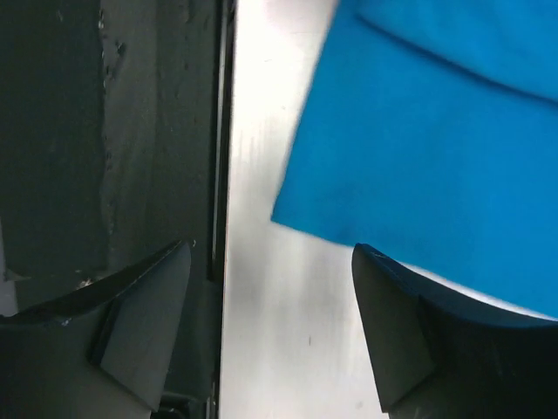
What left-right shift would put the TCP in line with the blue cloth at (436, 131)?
right: 3.4 inches
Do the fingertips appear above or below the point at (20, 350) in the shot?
above
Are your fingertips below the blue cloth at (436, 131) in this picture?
yep
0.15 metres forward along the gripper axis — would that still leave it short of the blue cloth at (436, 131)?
nope
